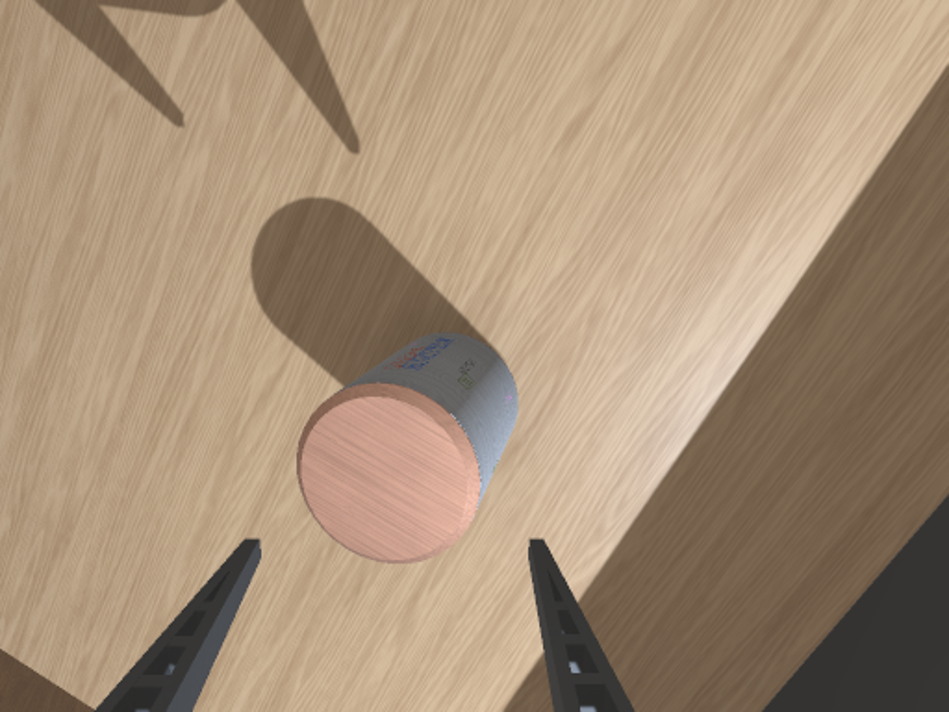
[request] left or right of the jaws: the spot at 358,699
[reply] Pretty sure it's left.
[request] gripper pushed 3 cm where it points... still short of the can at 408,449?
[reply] Yes.
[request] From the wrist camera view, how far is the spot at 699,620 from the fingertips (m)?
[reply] roughly 0.248 m
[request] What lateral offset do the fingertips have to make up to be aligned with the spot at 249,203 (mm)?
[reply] Just about 95 mm left.
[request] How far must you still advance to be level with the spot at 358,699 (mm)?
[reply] The spot at 358,699 is 180 mm ahead.
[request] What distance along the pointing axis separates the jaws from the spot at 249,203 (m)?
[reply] 0.215 m forward.
